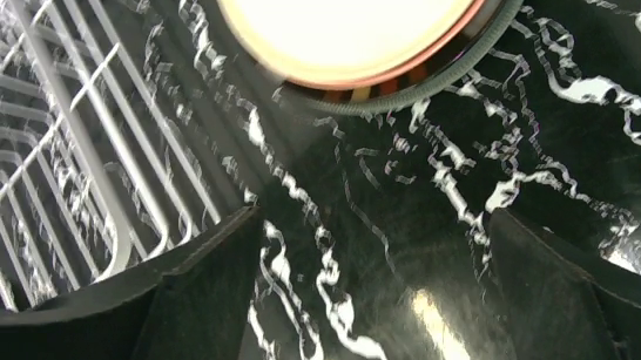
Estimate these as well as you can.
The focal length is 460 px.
(1) If the image were mistakenly rotated 180 degrees, which side of centre would the rack at (72, 157) land on, left or right?
Solution: right
(2) If the rack at (72, 157) were pushed a little toward the right edge of the frame, would it get farther from the centre?
Solution: no
